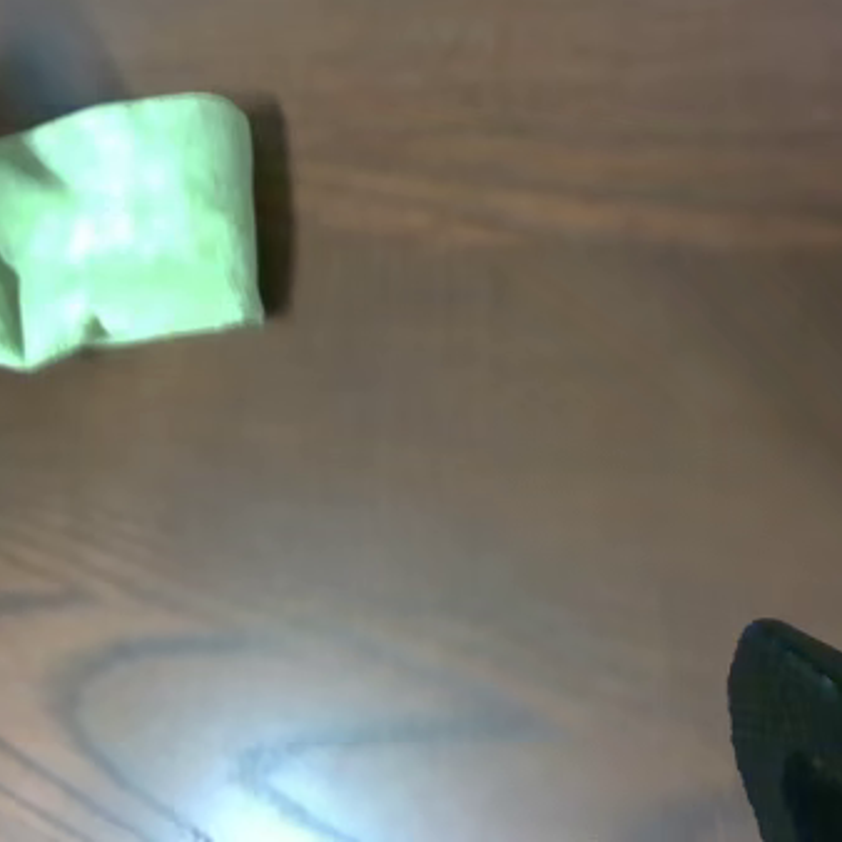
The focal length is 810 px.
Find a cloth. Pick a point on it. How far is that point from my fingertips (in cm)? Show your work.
Where the fingertips would meet: at (324, 686), depth ≈ 9.5 cm
Cloth: at (98, 220), depth ≈ 36.7 cm
Ahead = object depth - fingertip depth = 36.7 - 9.5 = 27.2 cm
Right of the fingertips ≈ -10.3 cm
Down from the fingertips ≈ -11.2 cm
Total distance = sqrt(ahead^2 + right^2 + down^2) = sqrt(27.2^2 + (-10.3)^2 + (-11.2)^2) = 31.2 cm
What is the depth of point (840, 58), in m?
0.307
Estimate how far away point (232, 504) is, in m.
0.347
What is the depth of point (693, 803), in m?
0.255
